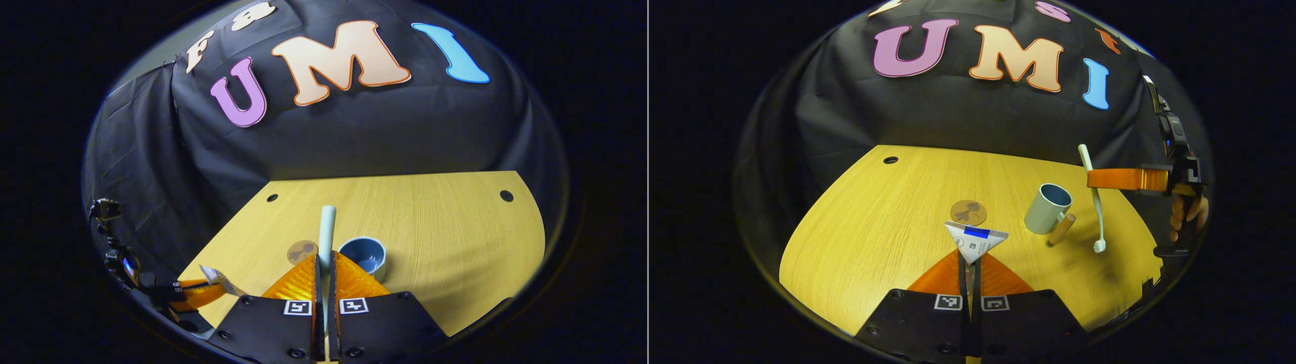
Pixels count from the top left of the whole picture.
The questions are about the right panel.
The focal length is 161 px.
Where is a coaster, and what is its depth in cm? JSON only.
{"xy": [968, 213], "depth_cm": 35.6}
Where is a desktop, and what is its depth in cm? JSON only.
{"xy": [865, 232], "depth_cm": 26.4}
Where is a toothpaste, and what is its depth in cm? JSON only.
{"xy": [976, 242], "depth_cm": 11.9}
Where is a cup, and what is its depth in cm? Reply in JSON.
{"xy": [1048, 207], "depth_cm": 27.4}
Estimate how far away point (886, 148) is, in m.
0.585
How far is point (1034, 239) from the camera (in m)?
0.307
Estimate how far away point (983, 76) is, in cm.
42.7
